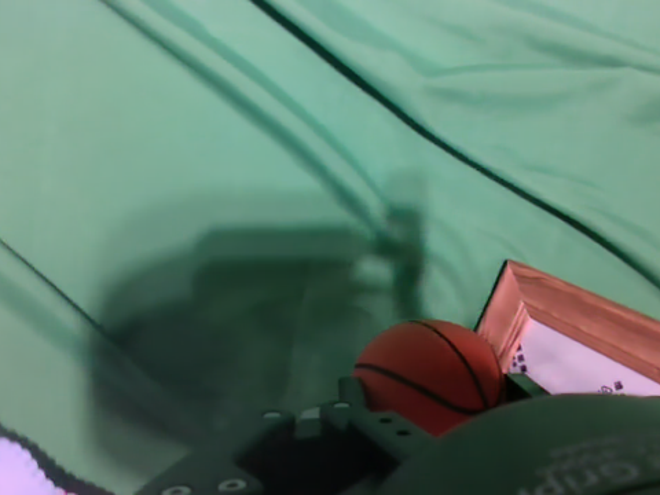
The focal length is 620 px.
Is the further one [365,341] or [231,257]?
[365,341]

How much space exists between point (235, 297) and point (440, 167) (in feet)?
0.514

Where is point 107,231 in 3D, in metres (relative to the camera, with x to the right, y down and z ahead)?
(-0.132, -0.009, 0.371)

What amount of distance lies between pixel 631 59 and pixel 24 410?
17.37 inches

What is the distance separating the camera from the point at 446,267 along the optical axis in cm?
41.8

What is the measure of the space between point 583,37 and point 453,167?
11.5 cm

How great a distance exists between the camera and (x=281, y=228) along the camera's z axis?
391mm

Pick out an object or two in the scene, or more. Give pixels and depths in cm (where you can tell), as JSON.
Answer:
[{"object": "ball", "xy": [428, 374]}, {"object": "backboard", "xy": [596, 337], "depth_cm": 36.4}]

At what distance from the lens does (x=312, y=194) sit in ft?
1.282

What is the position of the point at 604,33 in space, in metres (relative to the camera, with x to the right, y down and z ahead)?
(0.176, -0.137, 0.403)

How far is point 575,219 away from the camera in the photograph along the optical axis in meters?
0.417

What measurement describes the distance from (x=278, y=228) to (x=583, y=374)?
203mm

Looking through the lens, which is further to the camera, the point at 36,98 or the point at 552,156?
the point at 552,156

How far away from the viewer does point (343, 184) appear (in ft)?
1.289

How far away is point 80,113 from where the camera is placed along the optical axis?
0.357m

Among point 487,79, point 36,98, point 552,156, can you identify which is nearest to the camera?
point 36,98

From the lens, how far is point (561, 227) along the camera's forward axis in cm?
43.0

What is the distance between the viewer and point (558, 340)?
0.387 metres
